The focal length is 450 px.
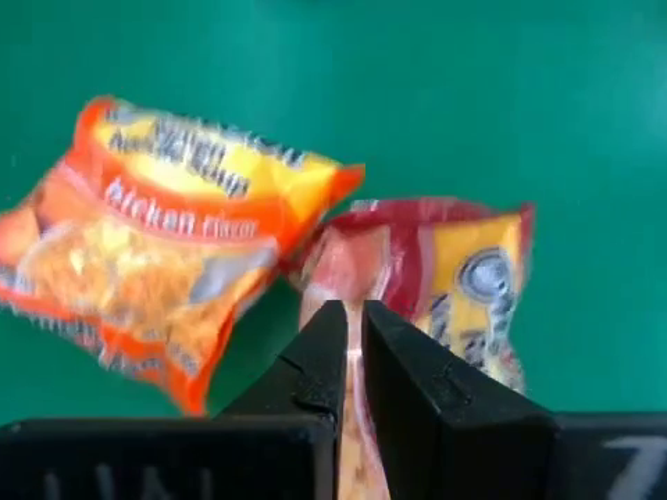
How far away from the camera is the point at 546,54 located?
0.264m

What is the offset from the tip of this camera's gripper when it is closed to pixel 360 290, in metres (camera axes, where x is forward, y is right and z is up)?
(0.051, 0.002, 0.004)

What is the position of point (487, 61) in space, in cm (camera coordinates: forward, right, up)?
(26.1, 8.7, 10.7)

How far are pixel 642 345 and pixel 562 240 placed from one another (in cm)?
5.5

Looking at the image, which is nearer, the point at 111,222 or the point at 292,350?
the point at 292,350

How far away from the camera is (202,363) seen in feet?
0.471

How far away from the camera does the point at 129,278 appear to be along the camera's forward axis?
0.165 metres

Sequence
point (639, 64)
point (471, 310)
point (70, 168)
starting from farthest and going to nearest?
point (639, 64), point (70, 168), point (471, 310)

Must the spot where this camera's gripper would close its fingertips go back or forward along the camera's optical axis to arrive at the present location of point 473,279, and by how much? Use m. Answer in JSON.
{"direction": "forward", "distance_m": 0.053}

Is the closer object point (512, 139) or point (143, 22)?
point (512, 139)

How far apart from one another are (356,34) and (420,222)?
15.4 cm

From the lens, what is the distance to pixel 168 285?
16.3 centimetres

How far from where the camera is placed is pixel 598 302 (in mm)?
203

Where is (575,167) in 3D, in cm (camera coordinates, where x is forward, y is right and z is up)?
(23.2, 12.2, 4.2)

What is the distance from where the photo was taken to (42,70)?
0.825 feet

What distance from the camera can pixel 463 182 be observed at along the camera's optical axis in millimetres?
227

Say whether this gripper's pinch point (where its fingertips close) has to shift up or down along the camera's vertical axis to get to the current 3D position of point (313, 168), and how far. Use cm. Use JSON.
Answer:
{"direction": "up", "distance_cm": 5.2}

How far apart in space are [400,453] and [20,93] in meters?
0.277

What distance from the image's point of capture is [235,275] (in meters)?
0.163

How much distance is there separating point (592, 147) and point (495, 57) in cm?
7.5

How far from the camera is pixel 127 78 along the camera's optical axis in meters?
0.250

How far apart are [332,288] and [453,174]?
108 mm

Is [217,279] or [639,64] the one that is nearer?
[217,279]

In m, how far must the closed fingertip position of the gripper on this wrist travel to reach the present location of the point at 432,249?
0.066

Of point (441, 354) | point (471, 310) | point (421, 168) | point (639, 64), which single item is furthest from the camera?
point (639, 64)

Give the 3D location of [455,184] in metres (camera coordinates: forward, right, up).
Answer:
(0.227, 0.060, 0.033)

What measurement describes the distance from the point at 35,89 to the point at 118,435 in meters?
0.278
